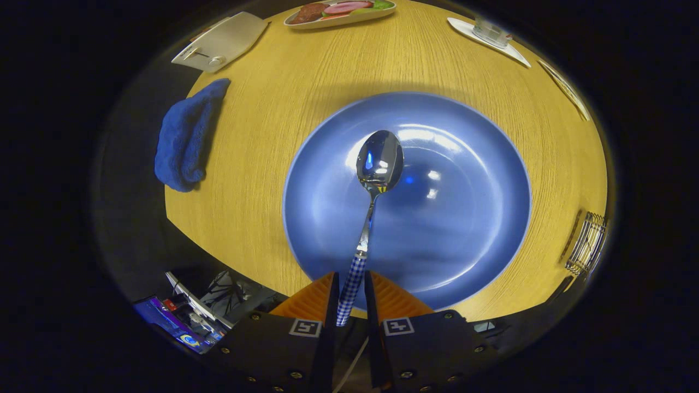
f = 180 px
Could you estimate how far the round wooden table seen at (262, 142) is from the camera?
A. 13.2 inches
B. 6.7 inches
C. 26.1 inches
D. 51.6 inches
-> B
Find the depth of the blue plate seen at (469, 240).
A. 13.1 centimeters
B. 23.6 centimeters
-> A
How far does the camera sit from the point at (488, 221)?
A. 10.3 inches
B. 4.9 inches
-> B
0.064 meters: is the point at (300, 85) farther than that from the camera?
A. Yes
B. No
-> A
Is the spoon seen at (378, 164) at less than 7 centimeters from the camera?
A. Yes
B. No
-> B
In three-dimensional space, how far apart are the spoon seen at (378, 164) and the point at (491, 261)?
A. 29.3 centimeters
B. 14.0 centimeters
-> B
